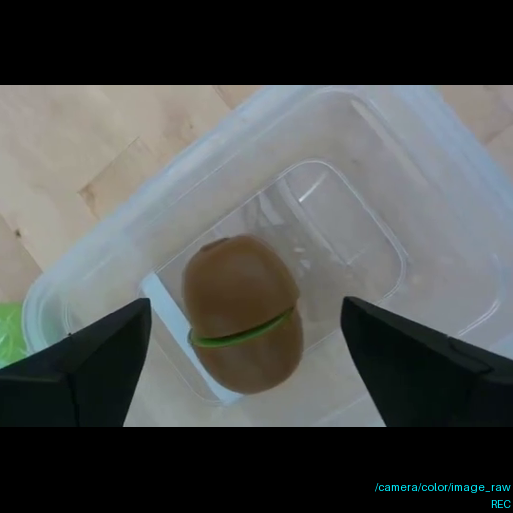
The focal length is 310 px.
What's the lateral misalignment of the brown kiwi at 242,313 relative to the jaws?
left by 0.1cm
